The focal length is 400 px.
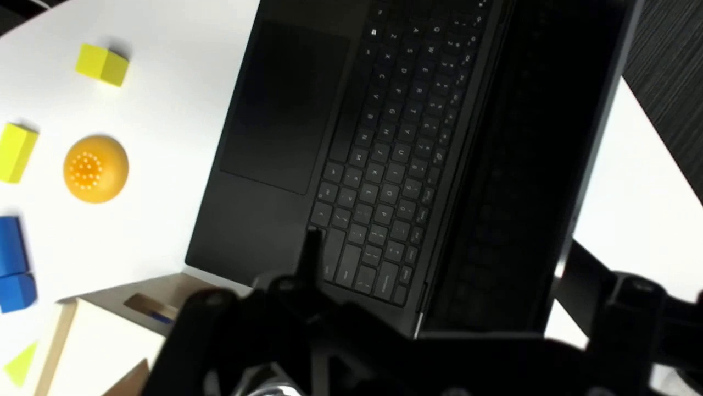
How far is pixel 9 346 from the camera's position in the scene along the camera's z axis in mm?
425

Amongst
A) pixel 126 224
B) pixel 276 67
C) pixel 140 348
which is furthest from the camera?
pixel 126 224

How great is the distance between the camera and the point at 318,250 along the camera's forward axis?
139 mm

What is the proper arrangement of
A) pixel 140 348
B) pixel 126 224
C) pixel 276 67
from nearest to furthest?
1. pixel 140 348
2. pixel 276 67
3. pixel 126 224

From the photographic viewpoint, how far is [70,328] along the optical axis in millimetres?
267

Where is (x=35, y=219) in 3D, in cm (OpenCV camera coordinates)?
(-33.8, 2.2, 42.7)

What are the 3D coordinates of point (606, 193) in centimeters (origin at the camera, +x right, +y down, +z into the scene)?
(21.5, -0.5, 34.3)

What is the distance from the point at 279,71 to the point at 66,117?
0.243m

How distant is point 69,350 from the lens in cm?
26.7

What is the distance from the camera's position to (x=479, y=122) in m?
0.346

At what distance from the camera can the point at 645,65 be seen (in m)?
1.109

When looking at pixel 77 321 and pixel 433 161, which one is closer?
pixel 77 321

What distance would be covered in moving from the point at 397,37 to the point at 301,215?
181 millimetres

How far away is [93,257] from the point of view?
0.414 metres

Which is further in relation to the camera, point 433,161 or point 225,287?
point 225,287

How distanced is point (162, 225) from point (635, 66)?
1.262 metres

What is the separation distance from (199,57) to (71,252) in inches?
9.50

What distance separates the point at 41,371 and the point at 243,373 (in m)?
0.235

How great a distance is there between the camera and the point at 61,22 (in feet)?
1.431

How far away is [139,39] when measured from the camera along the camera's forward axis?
1.372 ft

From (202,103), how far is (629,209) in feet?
1.317

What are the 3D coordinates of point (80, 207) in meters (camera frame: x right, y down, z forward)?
(-0.285, 0.009, 0.419)

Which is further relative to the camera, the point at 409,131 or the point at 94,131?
the point at 94,131
